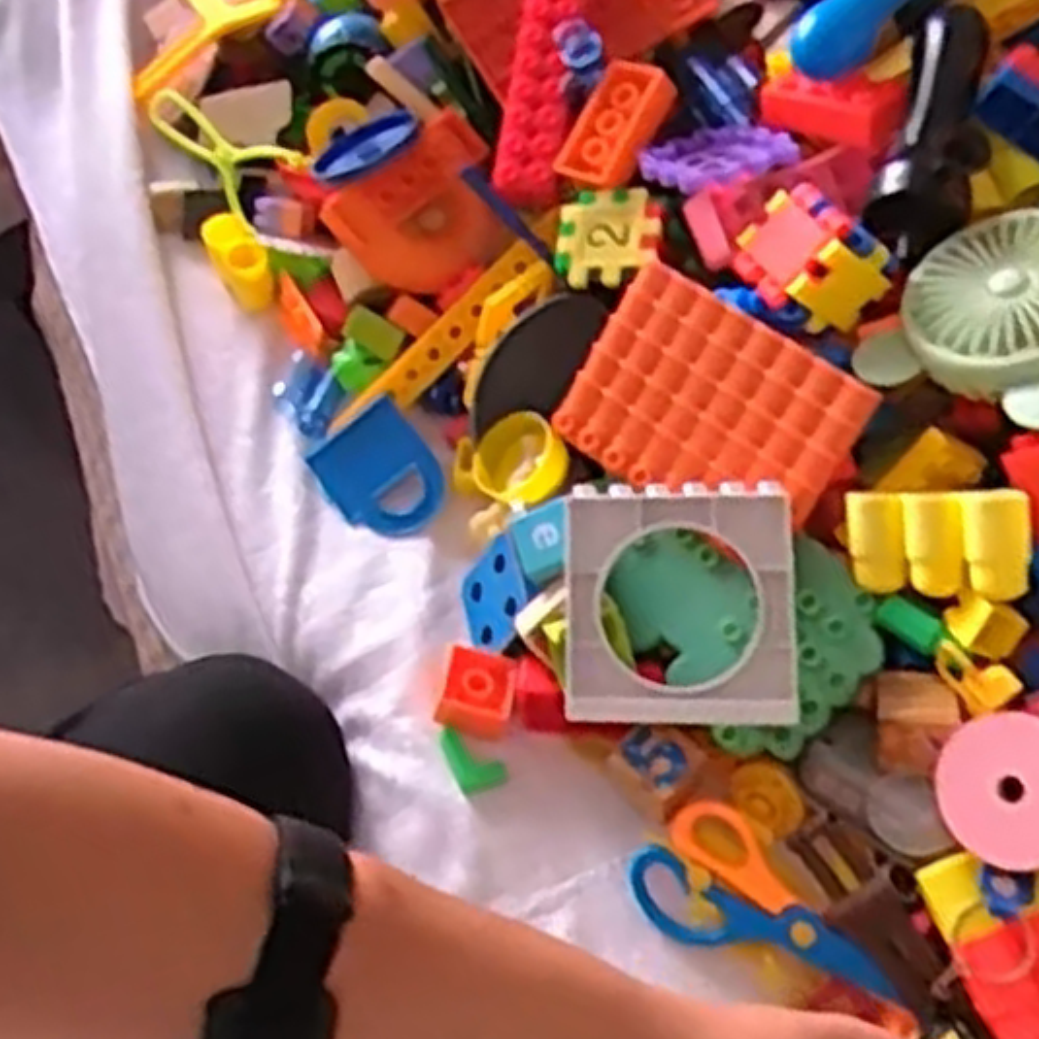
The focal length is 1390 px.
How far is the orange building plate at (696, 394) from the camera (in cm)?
61.9
